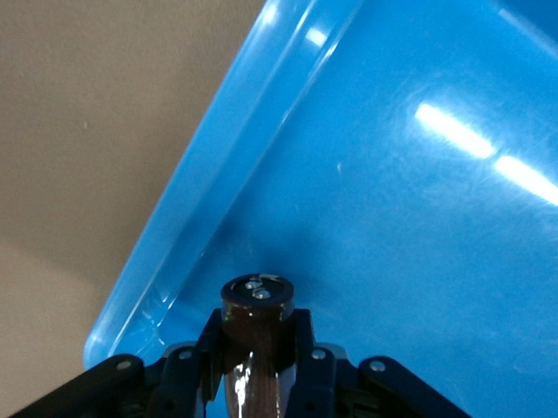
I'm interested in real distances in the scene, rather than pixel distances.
What is the direct line distance between the spot at pixel column 12, row 252 and the spot at pixel column 298, row 402?
17.3 centimeters
Of the spot at pixel column 298, row 402 and the spot at pixel column 152, row 300, which one is farther from the camera?
The spot at pixel column 152, row 300
how far away is the spot at pixel column 12, row 252 from the camera in this shot
17.5 centimeters
what is distance between the spot at pixel column 194, row 279 and the spot at pixel column 211, row 269
1.1 centimeters
Could you work out the distance between the spot at pixel column 152, row 300 and the spot at pixel column 200, row 301?
2.7 centimeters
Estimate the camera's range to the spot at pixel column 200, row 301.
17.1 centimeters
If I'm looking through this camera, how far away is the spot at pixel column 194, row 279?
16.7 centimeters
When you look at this photo, can you tell me which of the two, the spot at pixel column 211, row 269 or the spot at pixel column 62, row 401, is positioned farther away from the camera that took it?
The spot at pixel column 211, row 269
